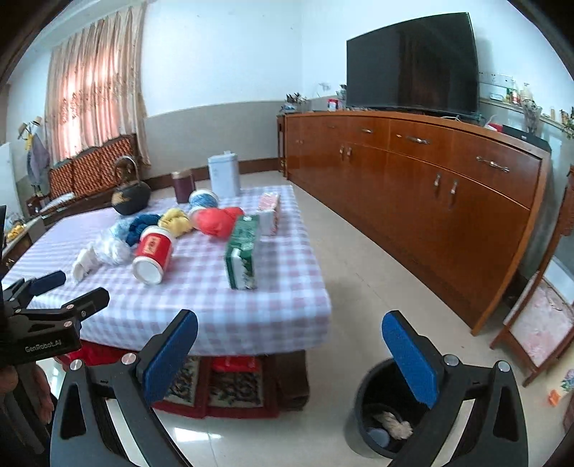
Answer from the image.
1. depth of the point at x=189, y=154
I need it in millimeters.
2391 millimetres.
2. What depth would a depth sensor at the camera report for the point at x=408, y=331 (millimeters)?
83 millimetres.
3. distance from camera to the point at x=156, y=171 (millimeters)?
2335 millimetres.
